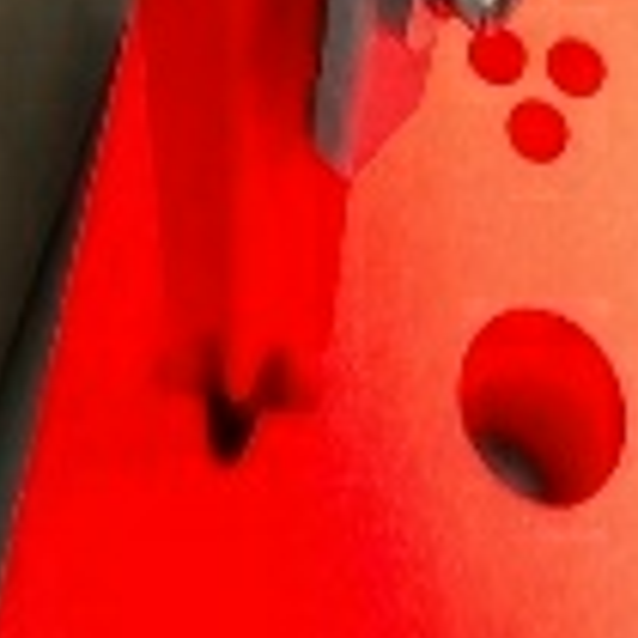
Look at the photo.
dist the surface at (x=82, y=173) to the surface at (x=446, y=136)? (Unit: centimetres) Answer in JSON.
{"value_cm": 11.4}
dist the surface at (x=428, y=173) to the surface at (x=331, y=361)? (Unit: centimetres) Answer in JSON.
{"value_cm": 4.7}
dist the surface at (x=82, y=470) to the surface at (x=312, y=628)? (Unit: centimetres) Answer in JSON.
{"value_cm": 5.4}
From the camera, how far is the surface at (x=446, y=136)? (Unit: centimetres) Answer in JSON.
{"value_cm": 24.2}
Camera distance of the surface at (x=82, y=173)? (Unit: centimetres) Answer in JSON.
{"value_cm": 28.7}
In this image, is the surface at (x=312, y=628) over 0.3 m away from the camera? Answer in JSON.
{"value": false}
